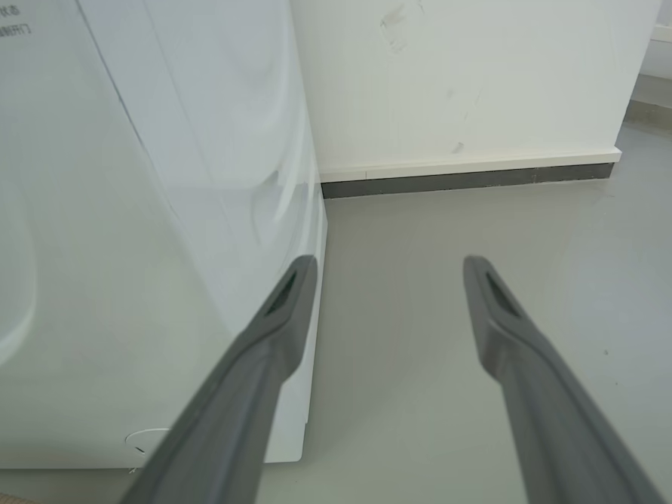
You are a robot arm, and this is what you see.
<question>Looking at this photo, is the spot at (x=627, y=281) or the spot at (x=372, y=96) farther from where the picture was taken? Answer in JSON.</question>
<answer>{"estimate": "spot at (x=372, y=96)"}</answer>
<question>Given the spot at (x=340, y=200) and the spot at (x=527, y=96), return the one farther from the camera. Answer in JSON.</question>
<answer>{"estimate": "spot at (x=340, y=200)"}</answer>
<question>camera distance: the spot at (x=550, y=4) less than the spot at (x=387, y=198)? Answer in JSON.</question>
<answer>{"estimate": true}</answer>
